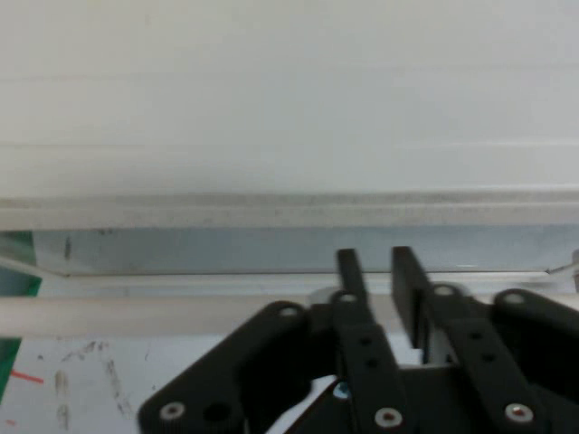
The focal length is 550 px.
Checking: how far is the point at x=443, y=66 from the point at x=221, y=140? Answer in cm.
Roughly 10.6 centimetres in a straight line.
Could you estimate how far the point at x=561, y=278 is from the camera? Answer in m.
That's 0.451 metres.
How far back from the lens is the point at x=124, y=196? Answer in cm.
Somewhere near 24.2 centimetres.
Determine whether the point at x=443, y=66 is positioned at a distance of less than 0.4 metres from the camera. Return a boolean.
true
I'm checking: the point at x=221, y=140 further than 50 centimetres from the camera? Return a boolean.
false
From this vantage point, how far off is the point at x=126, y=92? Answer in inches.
Estimated at 9.9 inches.
